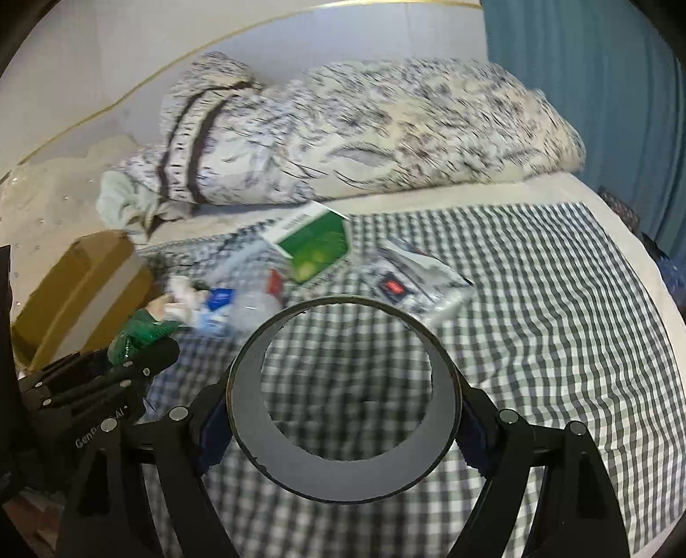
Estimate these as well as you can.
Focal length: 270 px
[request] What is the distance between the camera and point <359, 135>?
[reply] Relative to the camera, point <359, 135> sits at a depth of 451 mm.
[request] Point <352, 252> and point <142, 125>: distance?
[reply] distance from point <352, 252> to point <142, 125> is roughly 1682 mm
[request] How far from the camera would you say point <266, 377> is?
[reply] In camera coordinates, point <266, 377> has a depth of 263 mm.
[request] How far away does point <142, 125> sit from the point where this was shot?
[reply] Seen from the camera, point <142, 125> lies at a depth of 1088 mm.
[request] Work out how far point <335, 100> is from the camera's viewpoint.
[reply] The distance from the camera to point <335, 100> comes out to 479 mm.
